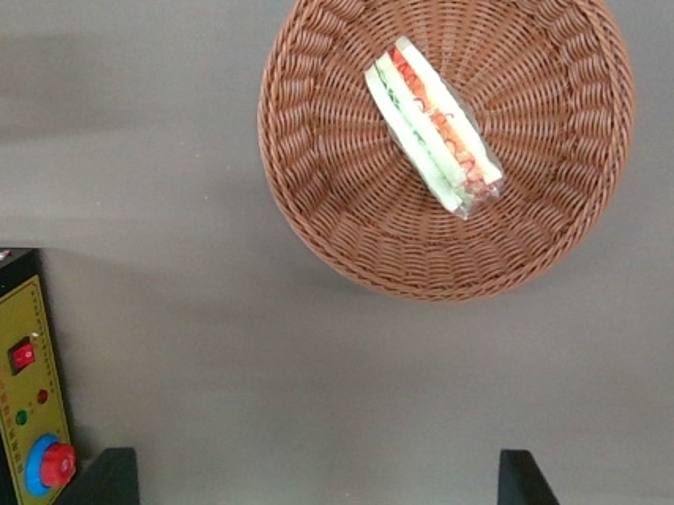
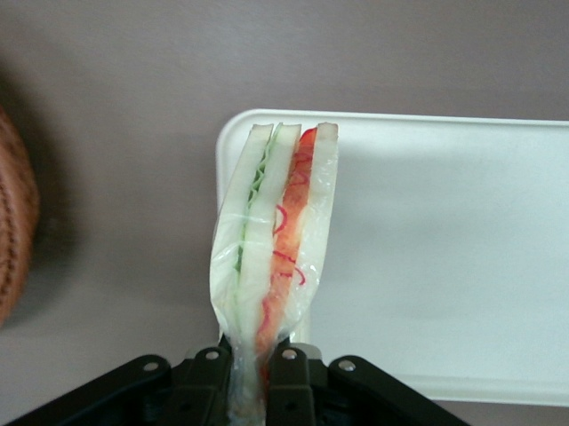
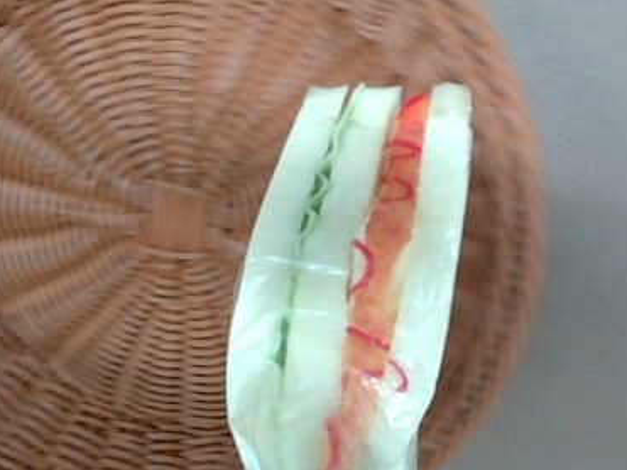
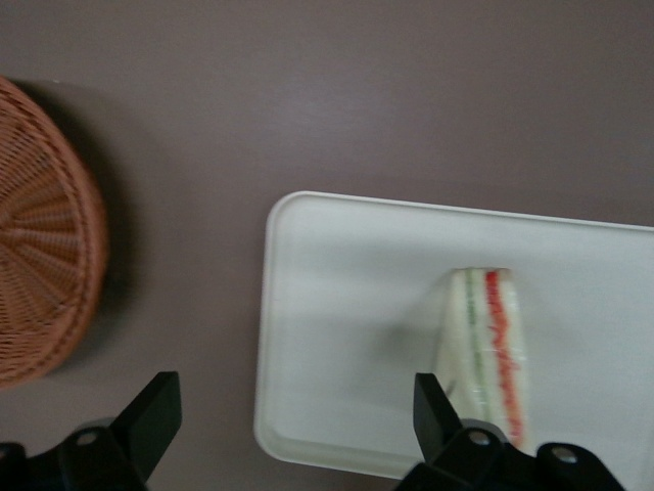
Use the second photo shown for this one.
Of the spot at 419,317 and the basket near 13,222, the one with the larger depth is the spot at 419,317.
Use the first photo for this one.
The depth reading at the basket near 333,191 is 55.0 centimetres.
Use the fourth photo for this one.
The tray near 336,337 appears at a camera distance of 37.2 centimetres.
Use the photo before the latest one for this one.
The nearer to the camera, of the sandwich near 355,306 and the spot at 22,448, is the sandwich near 355,306.
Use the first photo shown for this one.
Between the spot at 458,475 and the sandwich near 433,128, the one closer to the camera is the sandwich near 433,128.
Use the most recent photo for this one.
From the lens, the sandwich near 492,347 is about 29.4 centimetres away.
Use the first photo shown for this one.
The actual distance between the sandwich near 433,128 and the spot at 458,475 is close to 39.4 centimetres.
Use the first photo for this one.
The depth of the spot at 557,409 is 61.1 centimetres.
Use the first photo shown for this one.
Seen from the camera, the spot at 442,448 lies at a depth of 63.9 centimetres.
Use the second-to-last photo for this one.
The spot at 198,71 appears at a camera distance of 28.1 centimetres.
